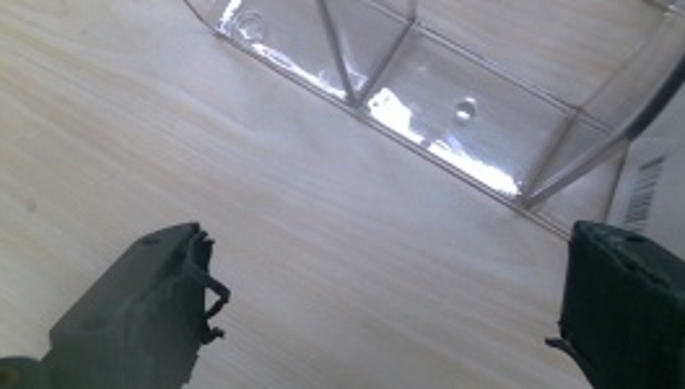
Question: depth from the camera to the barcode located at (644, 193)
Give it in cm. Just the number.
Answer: 22.0

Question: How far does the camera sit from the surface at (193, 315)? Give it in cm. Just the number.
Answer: 8.9

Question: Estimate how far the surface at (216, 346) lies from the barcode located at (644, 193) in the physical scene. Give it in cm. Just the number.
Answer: 18.3

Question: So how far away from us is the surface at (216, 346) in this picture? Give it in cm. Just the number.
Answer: 23.5

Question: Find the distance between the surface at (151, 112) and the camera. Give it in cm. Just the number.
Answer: 25.6

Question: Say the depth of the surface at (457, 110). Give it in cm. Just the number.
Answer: 23.5

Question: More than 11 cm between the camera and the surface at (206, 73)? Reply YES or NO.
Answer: YES.

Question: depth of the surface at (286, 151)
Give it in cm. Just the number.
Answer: 24.4

